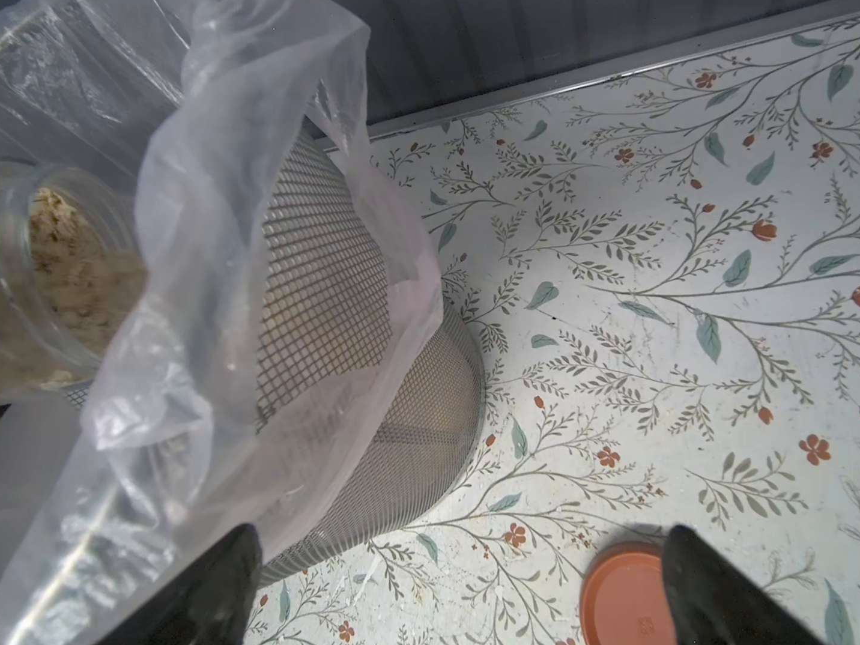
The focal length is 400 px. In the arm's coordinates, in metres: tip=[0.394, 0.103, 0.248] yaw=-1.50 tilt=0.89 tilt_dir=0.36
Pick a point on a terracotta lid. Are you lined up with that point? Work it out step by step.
Terracotta lid: at (624, 617)
Spot straight below the gripper: (573, 511)
Error right in the picture ≈ 0.028 m
Error up in the picture ≈ -0.059 m
Picture right, in the arm's axes = (cos(yaw), sin(yaw)) = (cos(-1.50), sin(-1.50)) = (0.071, -0.997)
Picture up, in the arm's axes = (-sin(yaw), cos(yaw)) = (0.997, 0.071)
Move = error right · picture right + error up · picture up = 0.028 · (0.071, -0.997) + (-0.059) · (0.997, 0.071) = (-0.057, -0.032) m
Goal = tip + move = (0.394, 0.103) + (-0.057, -0.032) = (0.337, 0.071) m
Distance to move = √((-0.057)² + (-0.032)²) = 0.065 m
Lined up (within 0.02 m)? 0.065 ≥ 0.02, so no
